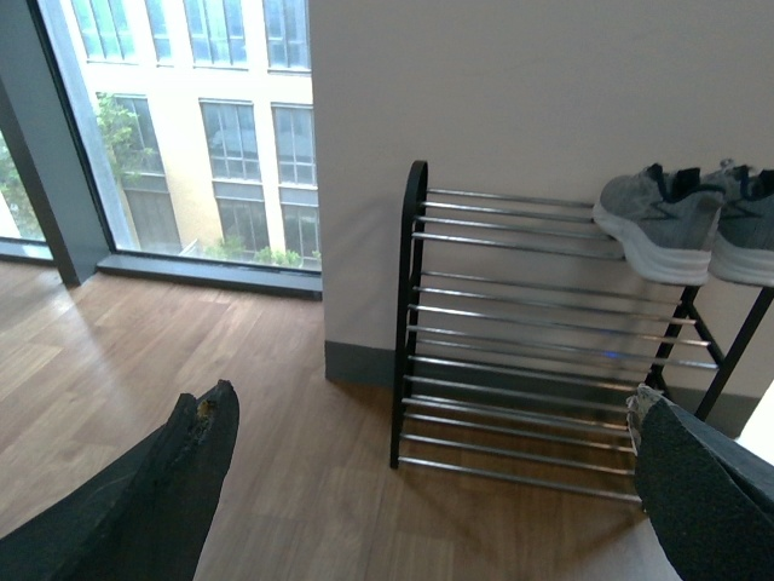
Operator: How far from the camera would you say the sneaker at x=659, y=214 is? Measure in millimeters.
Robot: 525 millimeters
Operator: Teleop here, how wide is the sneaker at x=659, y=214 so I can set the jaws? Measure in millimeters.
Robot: 135 millimeters
